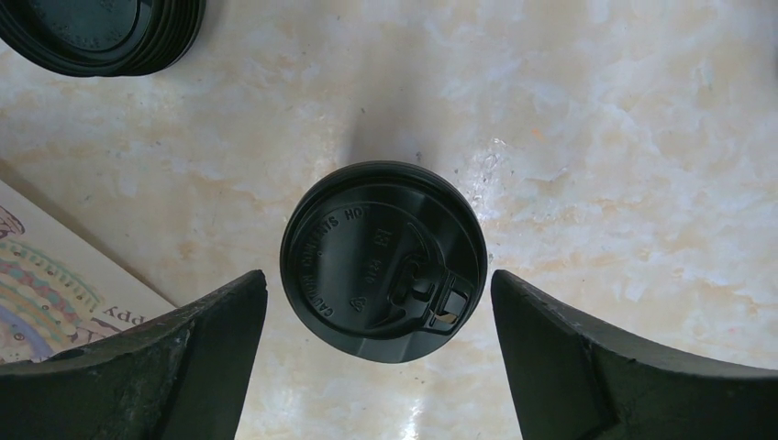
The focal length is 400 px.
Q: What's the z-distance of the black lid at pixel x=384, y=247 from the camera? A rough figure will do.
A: It's about 161 mm away.
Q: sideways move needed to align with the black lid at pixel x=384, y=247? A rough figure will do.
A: For the black lid at pixel x=384, y=247: 2 mm to the right.
